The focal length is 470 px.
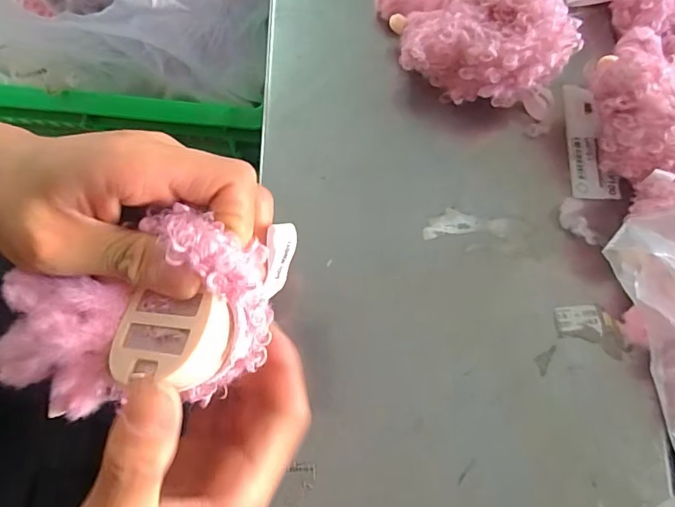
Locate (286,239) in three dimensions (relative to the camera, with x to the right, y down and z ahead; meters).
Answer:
(-0.022, -0.007, 0.207)

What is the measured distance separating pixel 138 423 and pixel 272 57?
24.2 centimetres

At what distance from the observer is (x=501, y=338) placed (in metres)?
0.284

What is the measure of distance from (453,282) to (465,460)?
0.099 meters

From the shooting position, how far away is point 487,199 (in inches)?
11.85

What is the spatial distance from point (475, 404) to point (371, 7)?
0.882 feet

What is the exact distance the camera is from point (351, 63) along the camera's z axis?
1.043 ft

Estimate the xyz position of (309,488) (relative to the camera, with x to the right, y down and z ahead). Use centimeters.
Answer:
(-1.6, 12.8, 26.4)

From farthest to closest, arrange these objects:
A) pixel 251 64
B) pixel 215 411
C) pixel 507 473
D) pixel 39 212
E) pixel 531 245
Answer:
pixel 251 64
pixel 531 245
pixel 507 473
pixel 215 411
pixel 39 212

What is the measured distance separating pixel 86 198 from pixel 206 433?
0.132 meters

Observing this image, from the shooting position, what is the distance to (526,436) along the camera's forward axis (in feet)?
0.902

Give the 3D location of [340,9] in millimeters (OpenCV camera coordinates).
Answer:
(2, -172, 325)

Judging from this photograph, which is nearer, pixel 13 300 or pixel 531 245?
pixel 13 300

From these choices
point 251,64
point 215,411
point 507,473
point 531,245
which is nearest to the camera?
point 215,411

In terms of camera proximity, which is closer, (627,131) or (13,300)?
(13,300)

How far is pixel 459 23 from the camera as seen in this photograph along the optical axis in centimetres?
27.2

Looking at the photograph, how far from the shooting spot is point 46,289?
0.631ft

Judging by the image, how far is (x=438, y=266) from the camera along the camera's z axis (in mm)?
290

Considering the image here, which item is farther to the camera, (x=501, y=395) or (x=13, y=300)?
(x=501, y=395)

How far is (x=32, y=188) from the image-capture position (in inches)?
7.12

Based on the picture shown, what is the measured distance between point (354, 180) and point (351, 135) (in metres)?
0.030

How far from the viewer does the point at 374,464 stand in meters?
0.268

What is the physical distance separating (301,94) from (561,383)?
0.782 feet
